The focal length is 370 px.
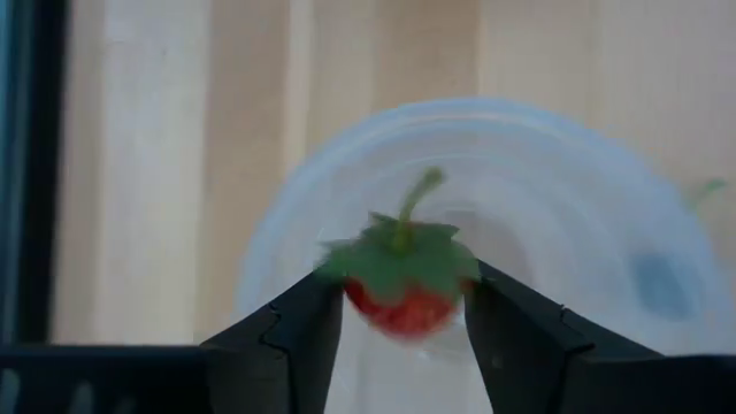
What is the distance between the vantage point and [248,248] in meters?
0.187

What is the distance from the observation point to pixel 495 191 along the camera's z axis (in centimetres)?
15.8

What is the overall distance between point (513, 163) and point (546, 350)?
0.355ft

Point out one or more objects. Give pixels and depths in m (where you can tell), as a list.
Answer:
- strawberry (400, 291): 0.090 m
- clear cup (483, 230)

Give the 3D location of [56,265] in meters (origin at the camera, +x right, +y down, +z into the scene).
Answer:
(-0.186, 0.032, 0.218)

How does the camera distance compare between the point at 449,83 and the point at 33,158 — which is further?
the point at 33,158

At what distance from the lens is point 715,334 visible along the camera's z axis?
13.7 cm

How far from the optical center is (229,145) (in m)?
0.192

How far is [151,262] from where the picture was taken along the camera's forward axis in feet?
0.660

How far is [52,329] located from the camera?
21.6 centimetres

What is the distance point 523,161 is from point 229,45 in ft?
0.521

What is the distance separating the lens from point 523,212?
15.5 cm

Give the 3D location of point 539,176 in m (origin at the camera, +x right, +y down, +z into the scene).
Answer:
(0.070, -0.014, 0.154)

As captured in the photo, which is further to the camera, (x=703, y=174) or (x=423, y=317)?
(x=703, y=174)

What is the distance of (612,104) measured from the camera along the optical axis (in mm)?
149

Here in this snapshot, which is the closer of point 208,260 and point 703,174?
point 703,174

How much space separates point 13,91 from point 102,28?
0.201 ft

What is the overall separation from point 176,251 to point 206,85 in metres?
0.090
